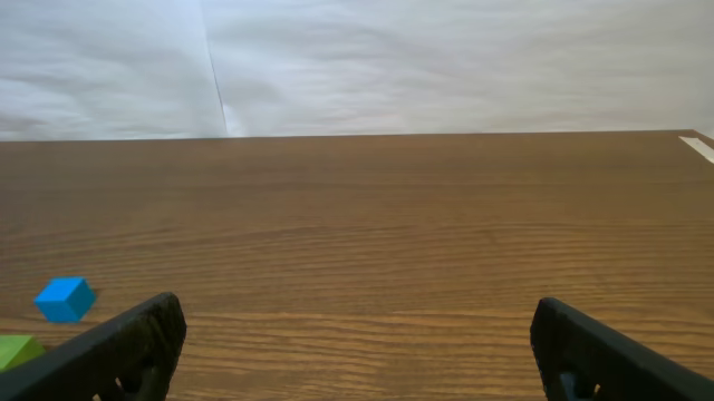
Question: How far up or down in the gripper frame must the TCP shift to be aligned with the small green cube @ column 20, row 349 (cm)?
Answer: The gripper should go 13.8 centimeters down.

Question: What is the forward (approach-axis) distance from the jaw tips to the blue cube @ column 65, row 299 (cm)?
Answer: Roughly 14.9 centimeters ahead of the tips.

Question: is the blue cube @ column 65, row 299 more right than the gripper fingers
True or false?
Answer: false

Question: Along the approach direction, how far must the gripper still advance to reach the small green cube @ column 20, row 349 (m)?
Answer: 0.100 meters ahead.

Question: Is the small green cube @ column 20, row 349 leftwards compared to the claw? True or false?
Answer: true

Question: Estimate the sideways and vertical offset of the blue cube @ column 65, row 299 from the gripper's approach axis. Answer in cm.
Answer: Go 24.3 centimeters left and 13.7 centimeters down.

